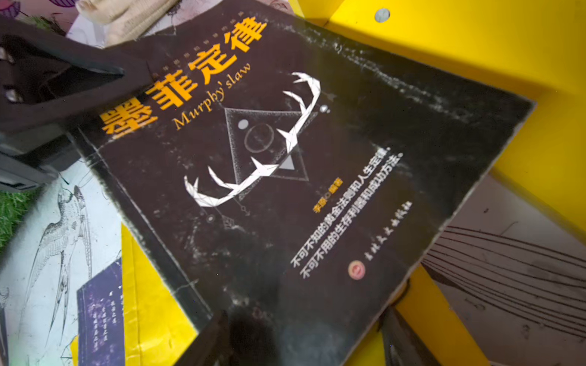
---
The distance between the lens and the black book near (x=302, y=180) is 4.5in.
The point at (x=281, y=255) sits 4.1in from the camera.
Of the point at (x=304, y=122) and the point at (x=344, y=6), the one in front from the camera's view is the point at (x=304, y=122).
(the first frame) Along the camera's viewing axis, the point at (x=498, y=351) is 4.9in out.
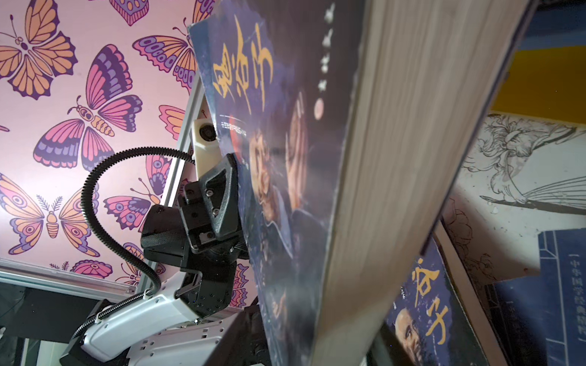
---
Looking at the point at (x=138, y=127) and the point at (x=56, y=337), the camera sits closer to the point at (x=138, y=127).
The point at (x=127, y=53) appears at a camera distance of 23.1in.
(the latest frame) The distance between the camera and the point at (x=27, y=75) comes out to 23.0in.
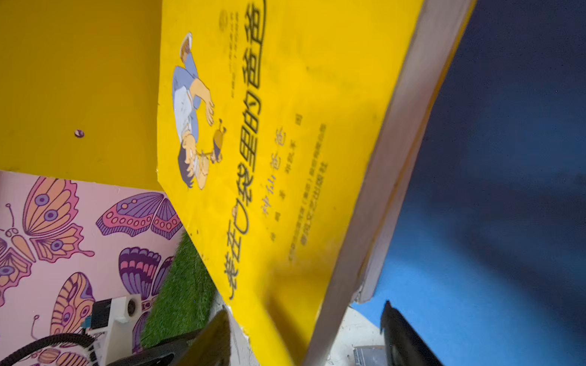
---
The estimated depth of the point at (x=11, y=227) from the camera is 19.5in.
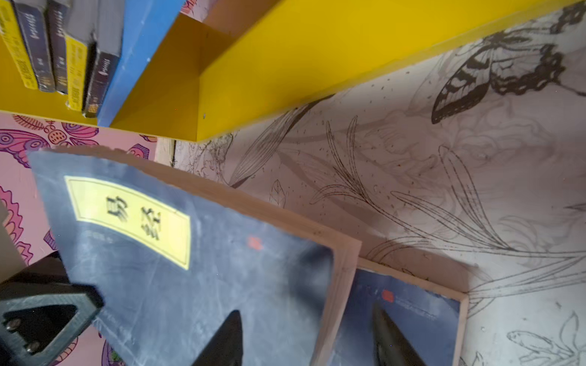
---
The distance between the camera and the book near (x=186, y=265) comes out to 5.6in.
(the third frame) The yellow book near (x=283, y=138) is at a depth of 3.7in.
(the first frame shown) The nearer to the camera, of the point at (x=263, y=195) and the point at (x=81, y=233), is the point at (x=263, y=195).
